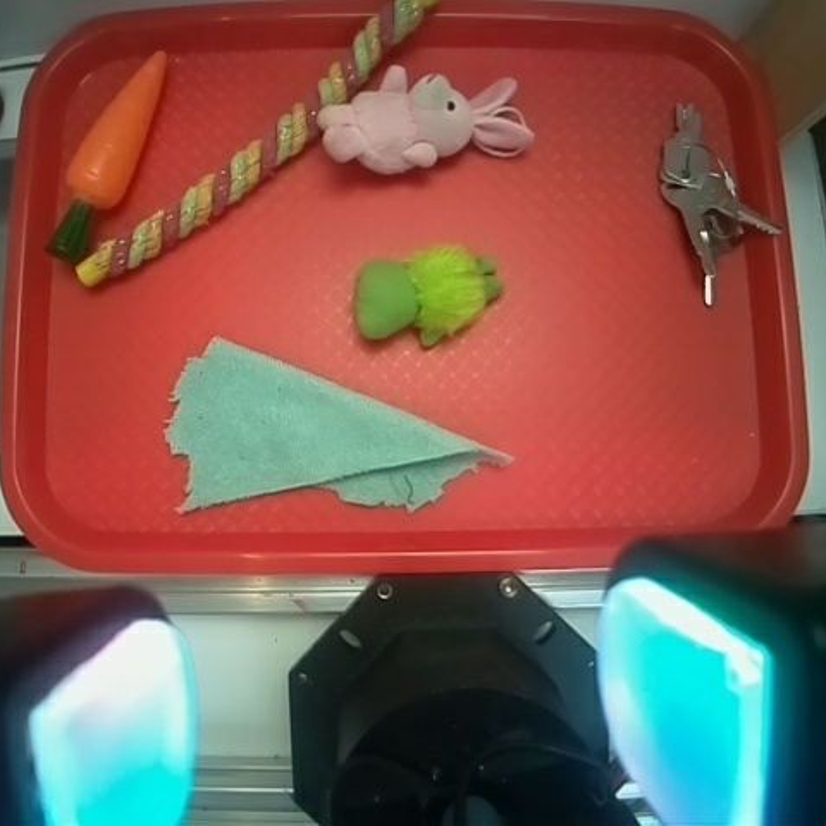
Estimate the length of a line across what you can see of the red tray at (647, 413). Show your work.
Physical size ~ 41.0 cm
Edges: (7, 286), (792, 286)
Size in the image = 792 - 7 = 785 px
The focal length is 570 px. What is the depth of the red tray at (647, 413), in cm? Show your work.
Distance = focal length * physical size / size in the image = 570 * 41.0 / 785 = 29.8 cm
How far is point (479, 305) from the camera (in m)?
0.27
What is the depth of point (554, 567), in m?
0.28
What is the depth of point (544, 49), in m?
0.31
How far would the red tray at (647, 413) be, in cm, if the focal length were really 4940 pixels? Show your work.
Distance = focal length * physical size / size in the image = 4940 * 41.0 / 785 = 258.0 cm
